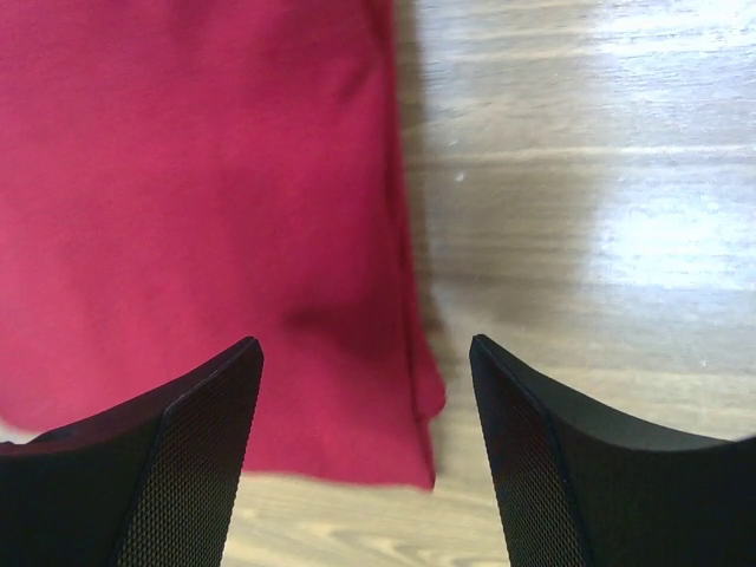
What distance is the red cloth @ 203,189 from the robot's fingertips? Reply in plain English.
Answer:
The red cloth @ 203,189 is located 8.2 cm from the end effector's fingertips.
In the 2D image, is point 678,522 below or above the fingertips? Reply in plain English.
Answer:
In the 2D image, point 678,522 is below the fingertips.
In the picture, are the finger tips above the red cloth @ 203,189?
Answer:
No.
